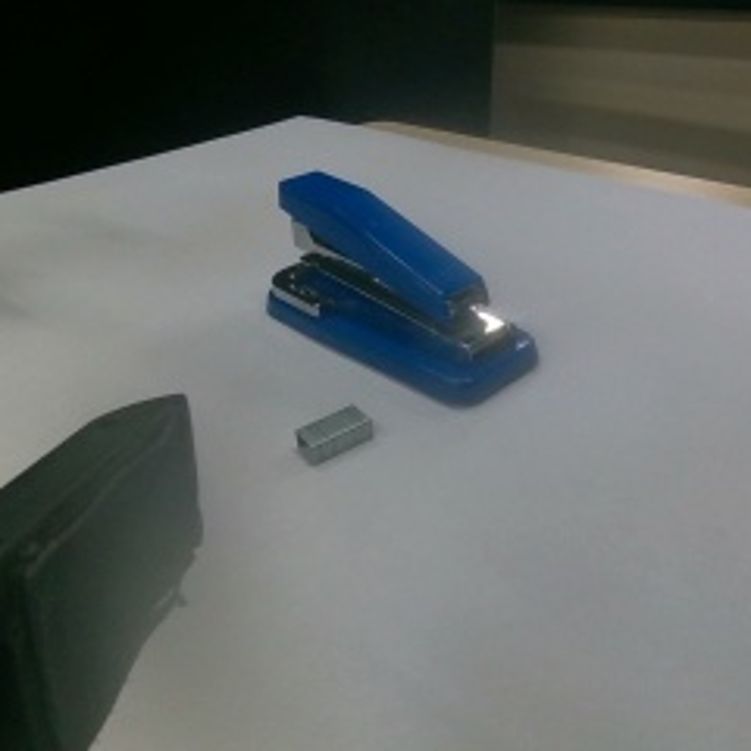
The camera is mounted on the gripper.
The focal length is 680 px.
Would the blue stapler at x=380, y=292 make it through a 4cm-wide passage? no
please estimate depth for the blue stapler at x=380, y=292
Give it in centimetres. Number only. 28.6
